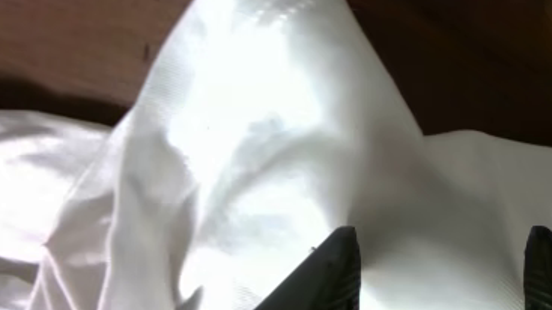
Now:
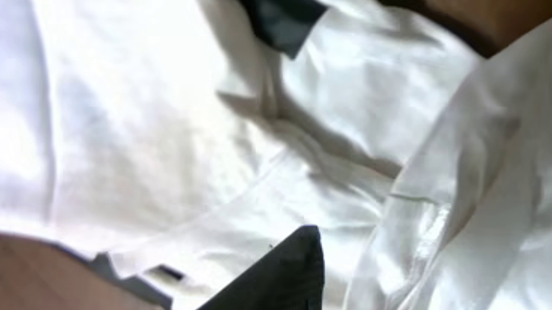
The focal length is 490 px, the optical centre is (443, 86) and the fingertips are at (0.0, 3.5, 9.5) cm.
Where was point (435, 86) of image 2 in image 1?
[58, 177]
